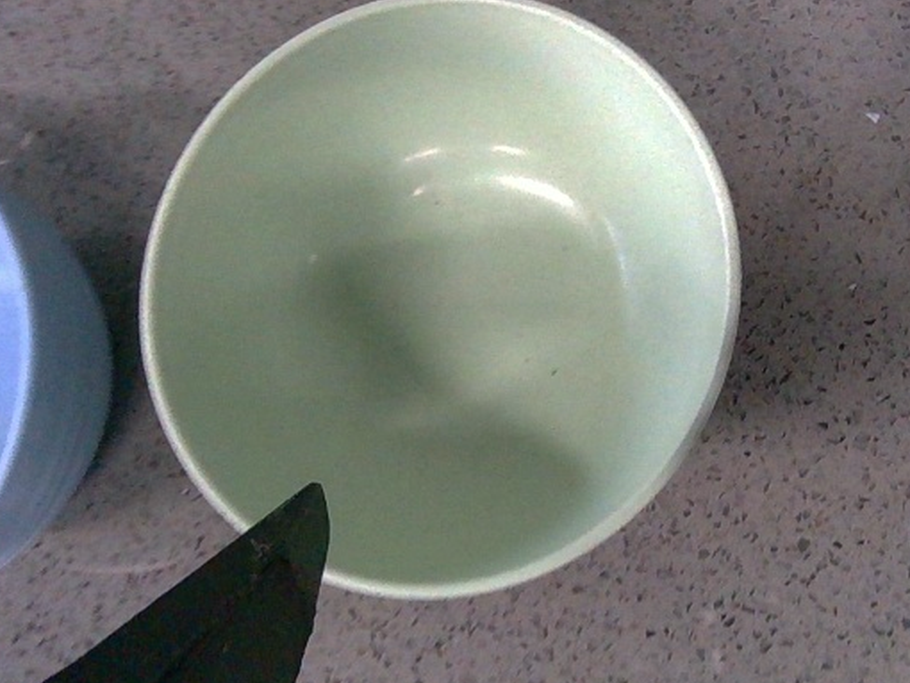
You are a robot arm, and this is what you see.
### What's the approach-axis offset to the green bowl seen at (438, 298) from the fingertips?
About 11.1 cm

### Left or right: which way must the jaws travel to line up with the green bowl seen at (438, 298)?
Left

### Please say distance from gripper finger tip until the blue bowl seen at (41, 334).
About 14.7 cm

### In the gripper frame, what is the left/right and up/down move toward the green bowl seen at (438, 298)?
Left by 4.1 cm; down by 2.3 cm

